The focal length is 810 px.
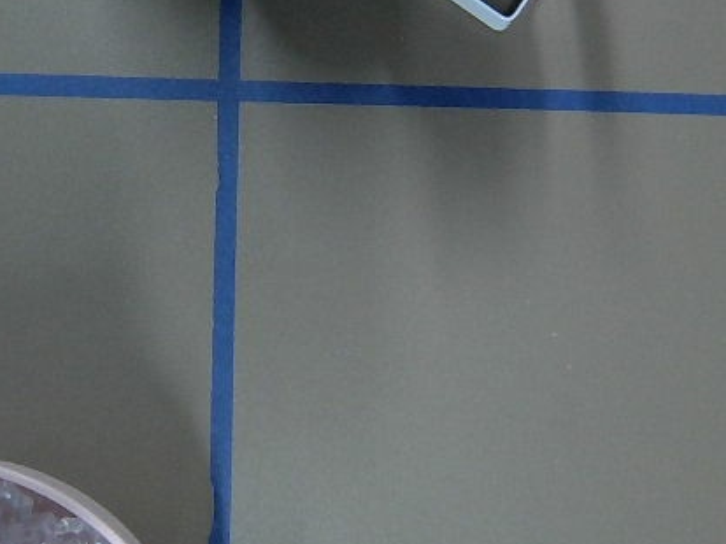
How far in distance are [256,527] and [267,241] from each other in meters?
0.133

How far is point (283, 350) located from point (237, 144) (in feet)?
0.323

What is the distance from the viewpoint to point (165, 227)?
373mm

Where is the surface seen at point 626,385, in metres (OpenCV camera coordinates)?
(0.126, 0.054, 0.395)

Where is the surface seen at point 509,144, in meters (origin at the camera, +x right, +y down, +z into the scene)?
(0.070, -0.061, 0.393)

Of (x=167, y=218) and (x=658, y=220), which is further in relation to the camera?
(x=658, y=220)

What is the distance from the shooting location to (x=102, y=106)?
14.64 inches

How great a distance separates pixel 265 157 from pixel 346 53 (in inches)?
2.45

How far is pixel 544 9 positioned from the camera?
39.7cm

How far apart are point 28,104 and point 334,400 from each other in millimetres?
197

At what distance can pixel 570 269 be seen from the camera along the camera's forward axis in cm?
39.4

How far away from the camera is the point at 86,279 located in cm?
36.8

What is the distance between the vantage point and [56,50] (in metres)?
0.370

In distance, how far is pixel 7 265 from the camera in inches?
14.35

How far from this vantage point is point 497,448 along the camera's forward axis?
0.387 meters

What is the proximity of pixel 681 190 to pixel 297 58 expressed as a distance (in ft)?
0.641

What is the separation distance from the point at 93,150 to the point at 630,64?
25.9 centimetres

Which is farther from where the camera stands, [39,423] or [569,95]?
[569,95]

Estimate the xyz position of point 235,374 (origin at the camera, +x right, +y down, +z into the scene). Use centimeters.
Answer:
(-5.9, 4.8, 37.5)

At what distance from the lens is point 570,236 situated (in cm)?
39.5

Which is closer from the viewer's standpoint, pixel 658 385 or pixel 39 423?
pixel 39 423
